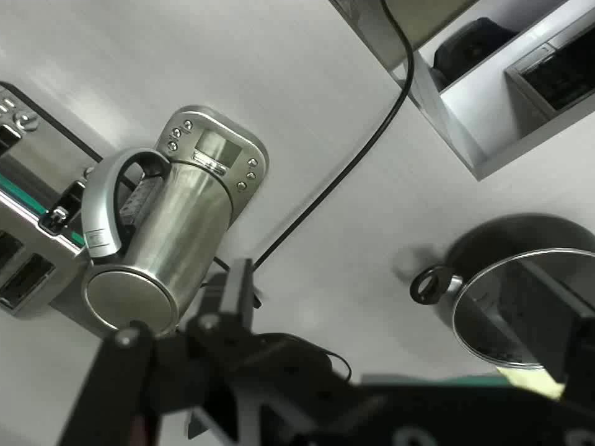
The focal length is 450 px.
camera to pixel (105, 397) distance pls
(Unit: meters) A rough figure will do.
0.09 m
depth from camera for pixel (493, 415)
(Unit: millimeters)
89 mm
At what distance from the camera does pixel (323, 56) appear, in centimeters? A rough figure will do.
63 cm
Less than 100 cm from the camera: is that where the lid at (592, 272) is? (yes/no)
Yes
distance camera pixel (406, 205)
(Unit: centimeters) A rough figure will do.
74 cm
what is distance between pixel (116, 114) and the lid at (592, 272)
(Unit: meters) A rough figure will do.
0.75 m
